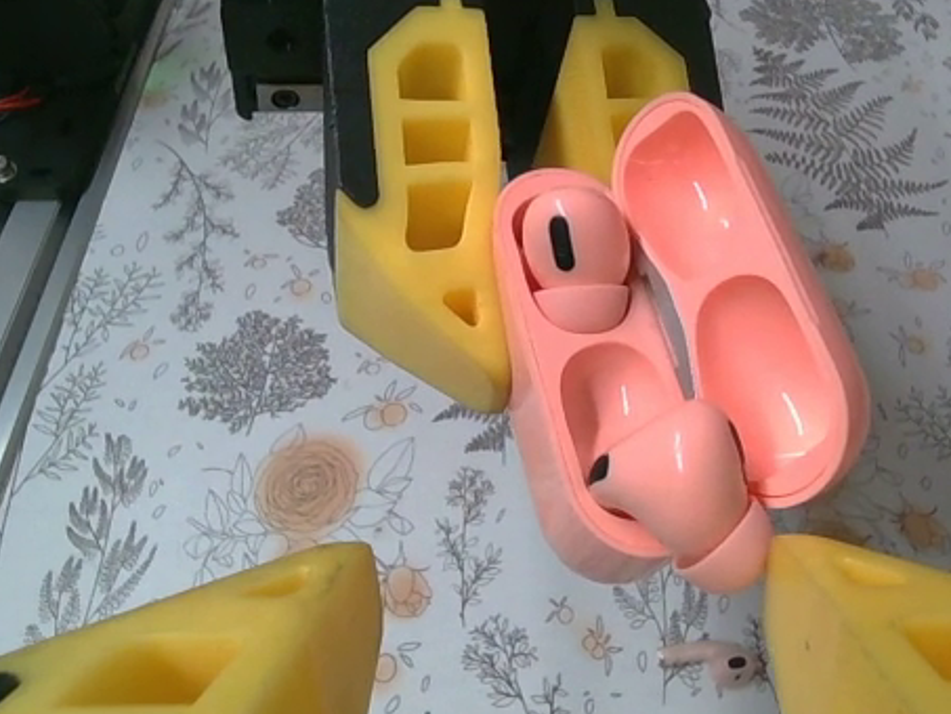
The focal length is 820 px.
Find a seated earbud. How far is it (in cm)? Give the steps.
Position in the image: (572, 234)
Edge pixels: (576, 187), (576, 330)
Apparent span = 330 - 187 = 143 px
Real span: about 2.0 cm
Distance from the camera = focal length * real span / apparent span = 820 * 2.0 / 143 = 11.5 cm
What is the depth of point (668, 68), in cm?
14.2
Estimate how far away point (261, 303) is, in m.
0.37
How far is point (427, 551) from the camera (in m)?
0.30
